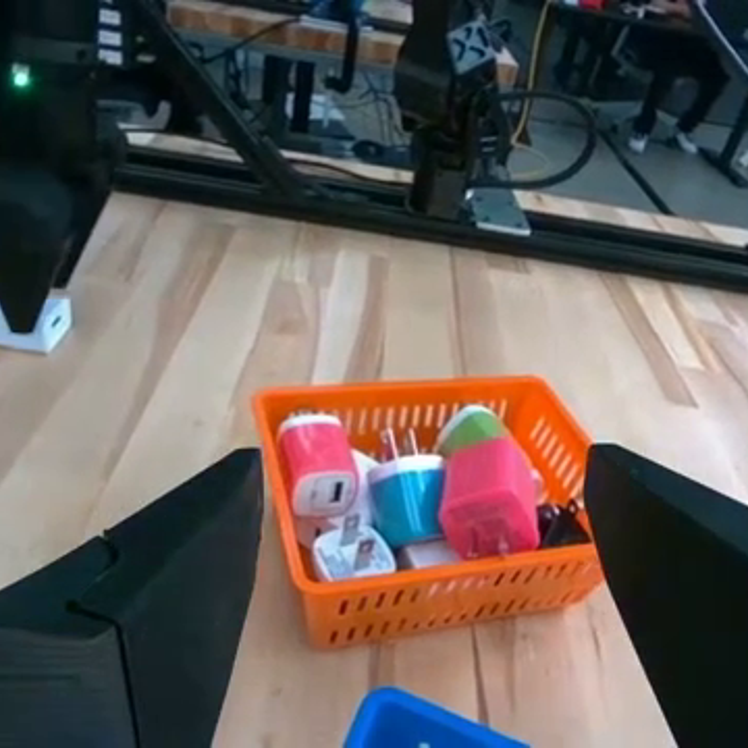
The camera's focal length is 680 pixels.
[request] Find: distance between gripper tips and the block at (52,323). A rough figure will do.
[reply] approximately 361 mm
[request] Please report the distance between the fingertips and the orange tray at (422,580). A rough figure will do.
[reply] approximately 149 mm
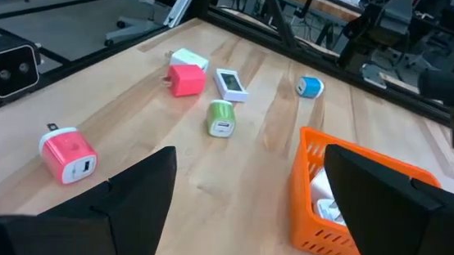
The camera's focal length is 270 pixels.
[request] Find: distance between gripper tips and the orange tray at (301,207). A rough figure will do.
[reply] approximately 129 mm
